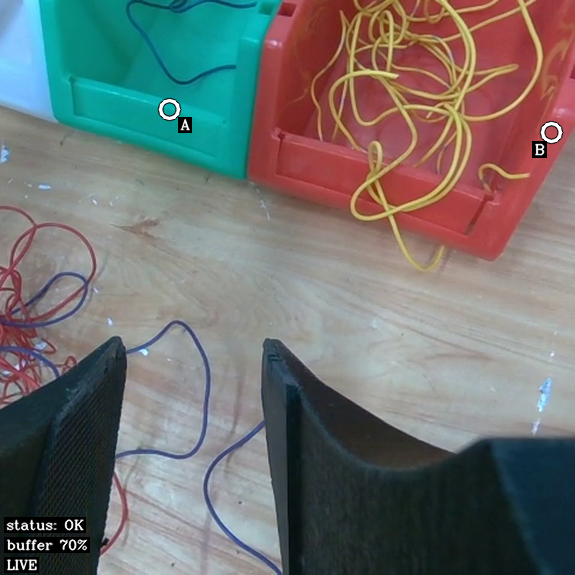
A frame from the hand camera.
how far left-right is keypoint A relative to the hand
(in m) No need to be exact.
left 0.02 m
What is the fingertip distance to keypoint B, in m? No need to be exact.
0.15 m
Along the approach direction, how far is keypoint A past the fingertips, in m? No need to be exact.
0.15 m
